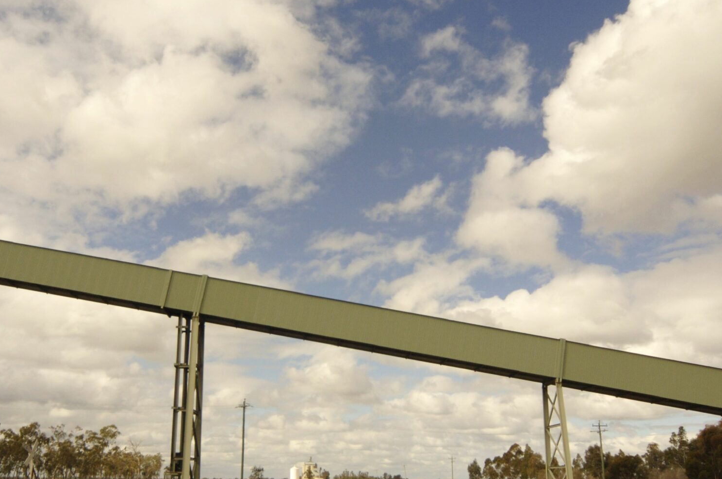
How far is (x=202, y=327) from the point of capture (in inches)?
1299

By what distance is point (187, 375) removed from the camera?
104ft

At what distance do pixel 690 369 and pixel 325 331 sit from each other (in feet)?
63.7

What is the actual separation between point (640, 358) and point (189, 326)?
2459 centimetres

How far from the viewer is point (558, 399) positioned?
106ft

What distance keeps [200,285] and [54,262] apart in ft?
26.2

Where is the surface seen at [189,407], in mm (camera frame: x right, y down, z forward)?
(-9252, 9147, 31041)

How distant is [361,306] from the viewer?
3281 centimetres

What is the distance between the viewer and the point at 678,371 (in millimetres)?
32541

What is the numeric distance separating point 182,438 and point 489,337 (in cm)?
1774

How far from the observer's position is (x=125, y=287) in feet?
105

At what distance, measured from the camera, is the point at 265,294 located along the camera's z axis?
3281cm

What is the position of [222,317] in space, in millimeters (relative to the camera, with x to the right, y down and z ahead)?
(-7752, 4444, 32703)

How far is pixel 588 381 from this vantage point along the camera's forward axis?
3269cm

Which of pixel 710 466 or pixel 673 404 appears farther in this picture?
pixel 710 466

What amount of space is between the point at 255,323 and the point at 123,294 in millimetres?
7359

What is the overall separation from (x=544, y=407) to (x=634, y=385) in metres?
4.72

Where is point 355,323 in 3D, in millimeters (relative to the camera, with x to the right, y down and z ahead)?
(-334, 4711, 32611)

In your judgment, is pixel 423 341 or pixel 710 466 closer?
pixel 423 341

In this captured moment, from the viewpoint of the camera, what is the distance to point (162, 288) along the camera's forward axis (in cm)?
3213
